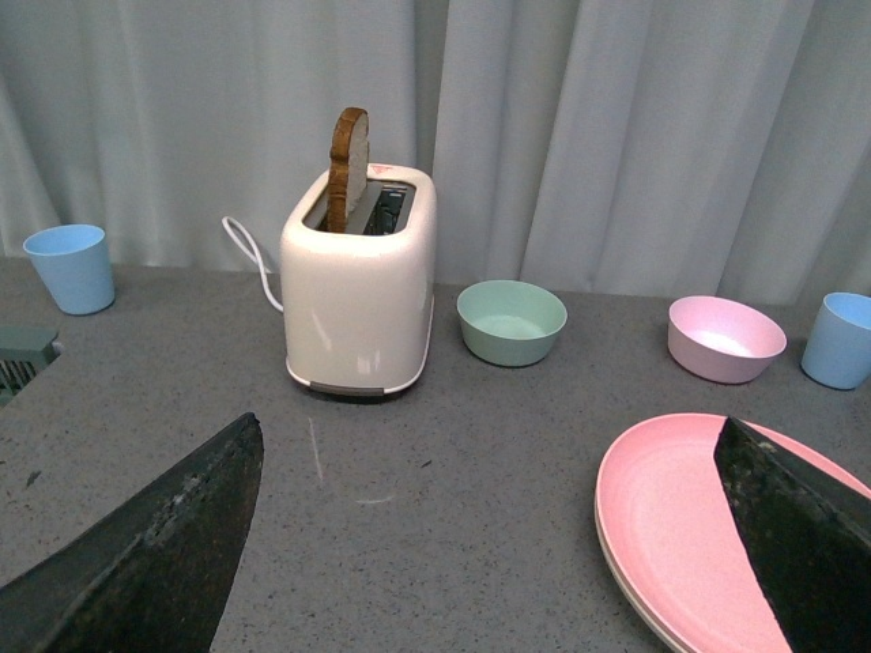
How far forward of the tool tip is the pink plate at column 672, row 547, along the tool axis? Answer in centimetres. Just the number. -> 18
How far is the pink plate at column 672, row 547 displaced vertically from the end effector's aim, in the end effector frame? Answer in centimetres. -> 26 down
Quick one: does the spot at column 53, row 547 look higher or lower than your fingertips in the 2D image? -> lower
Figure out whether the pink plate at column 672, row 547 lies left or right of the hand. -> right
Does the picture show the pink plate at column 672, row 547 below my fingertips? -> yes
